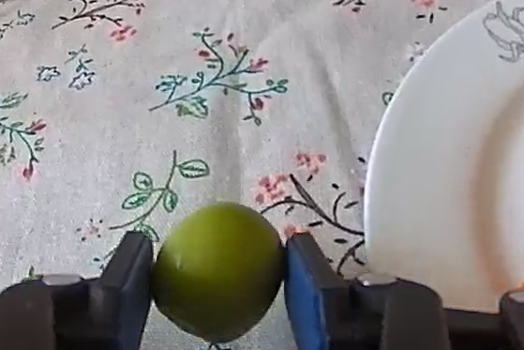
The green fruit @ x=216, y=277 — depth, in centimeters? 12.7
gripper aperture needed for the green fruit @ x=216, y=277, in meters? 0.024
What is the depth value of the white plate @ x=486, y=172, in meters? 0.185
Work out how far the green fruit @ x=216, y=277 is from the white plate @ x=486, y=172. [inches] 3.8
